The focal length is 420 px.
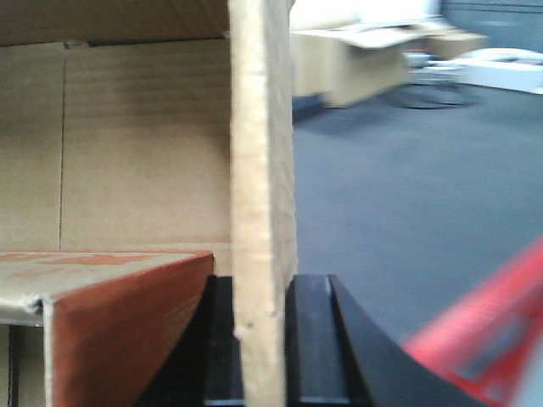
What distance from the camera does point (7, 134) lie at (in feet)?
0.993

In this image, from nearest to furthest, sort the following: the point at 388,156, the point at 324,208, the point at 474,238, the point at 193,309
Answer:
the point at 193,309
the point at 474,238
the point at 324,208
the point at 388,156

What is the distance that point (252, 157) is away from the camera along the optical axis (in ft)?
0.250

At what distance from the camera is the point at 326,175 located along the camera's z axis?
939 mm

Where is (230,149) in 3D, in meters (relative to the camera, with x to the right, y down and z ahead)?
(-0.027, -0.028, 0.282)

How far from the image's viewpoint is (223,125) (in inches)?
11.10

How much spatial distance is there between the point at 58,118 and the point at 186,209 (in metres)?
0.114

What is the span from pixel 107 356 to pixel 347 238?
644mm

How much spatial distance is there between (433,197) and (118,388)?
808mm

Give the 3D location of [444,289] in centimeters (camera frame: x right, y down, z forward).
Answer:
(25.0, 14.3, 60.2)

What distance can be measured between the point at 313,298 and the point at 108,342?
6.1cm

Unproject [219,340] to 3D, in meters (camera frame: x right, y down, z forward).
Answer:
(-0.010, 0.029, 0.080)

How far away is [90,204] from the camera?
286 millimetres

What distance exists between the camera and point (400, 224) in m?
0.766

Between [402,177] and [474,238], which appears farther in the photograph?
[402,177]

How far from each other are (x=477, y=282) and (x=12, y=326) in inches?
22.82

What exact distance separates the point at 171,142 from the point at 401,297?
1.446 ft

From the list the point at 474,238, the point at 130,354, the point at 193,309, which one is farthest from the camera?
the point at 474,238

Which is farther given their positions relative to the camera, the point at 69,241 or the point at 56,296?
the point at 69,241

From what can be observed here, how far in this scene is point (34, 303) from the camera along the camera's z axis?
93 millimetres

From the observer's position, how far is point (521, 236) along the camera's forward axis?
704 millimetres

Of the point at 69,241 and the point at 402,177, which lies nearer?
the point at 69,241

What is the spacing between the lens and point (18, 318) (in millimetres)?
96
